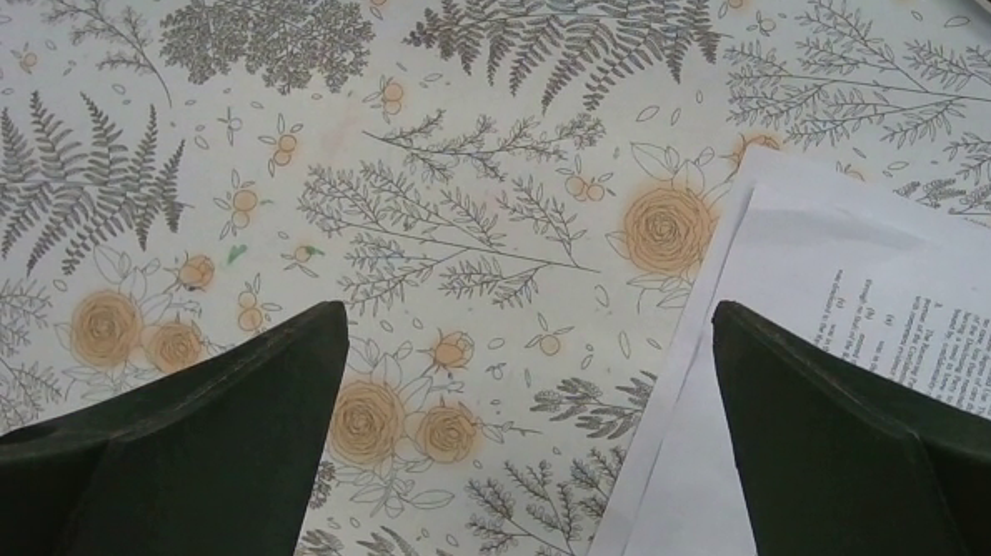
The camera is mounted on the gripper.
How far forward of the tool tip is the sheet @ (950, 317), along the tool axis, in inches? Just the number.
3.1

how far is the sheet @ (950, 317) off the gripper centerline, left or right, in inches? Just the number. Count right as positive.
+7.4

